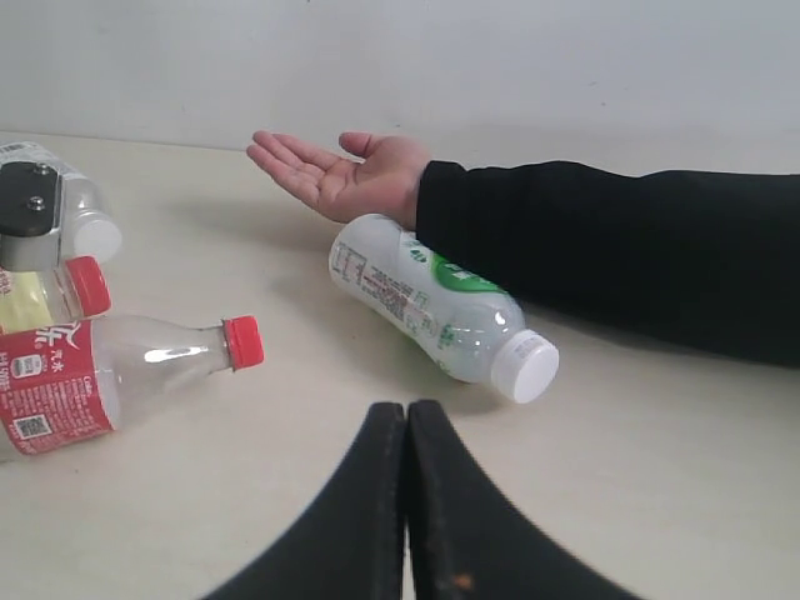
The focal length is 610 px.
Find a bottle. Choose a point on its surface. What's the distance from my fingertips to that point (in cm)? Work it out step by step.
Where the fingertips would meet: pixel (405, 450), depth: about 12.0 cm
Bottle: pixel (465, 321), depth: about 35.6 cm
Ahead = object depth - fingertip depth = 35.6 - 12.0 = 23.6 cm
Right of the fingertips: about 3.8 cm
Down from the fingertips: about -0.8 cm
Total distance = sqrt(ahead^2 + right^2 + down^2) = sqrt(23.6^2 + 3.8^2 + (-0.8)^2) = 23.9 cm
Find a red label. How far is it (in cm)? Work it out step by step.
Pixel: (51, 406)
Opposite edges: (38, 330), (60, 446)
Apparent span = sqrt((60 - 38)^2 + (446 - 330)^2) = 118 px
Physical span: about 6.3 cm
Distance = focal length * physical span / apparent span = 610 * 6.3 / 118 = 32.6 cm
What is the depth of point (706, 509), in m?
0.333
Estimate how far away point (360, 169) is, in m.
0.473
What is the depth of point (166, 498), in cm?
32.8
